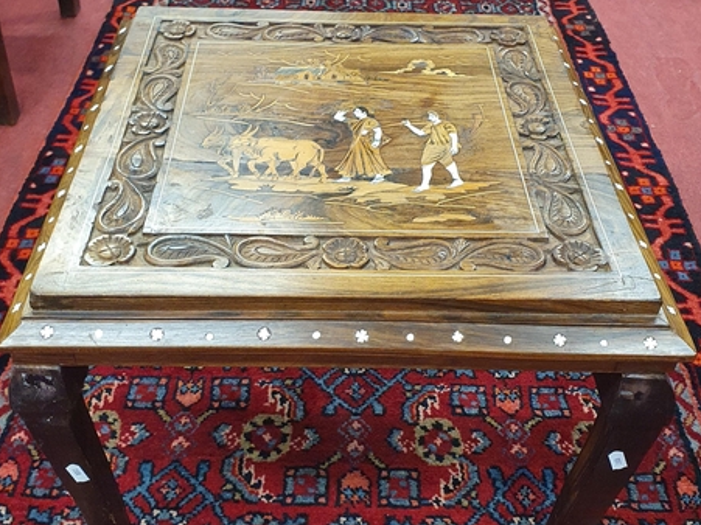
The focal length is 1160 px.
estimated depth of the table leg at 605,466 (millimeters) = 1135
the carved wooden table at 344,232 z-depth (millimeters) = 1122
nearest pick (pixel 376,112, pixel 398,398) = pixel 376,112
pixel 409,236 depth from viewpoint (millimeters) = 1122
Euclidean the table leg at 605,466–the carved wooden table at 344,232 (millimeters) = 342
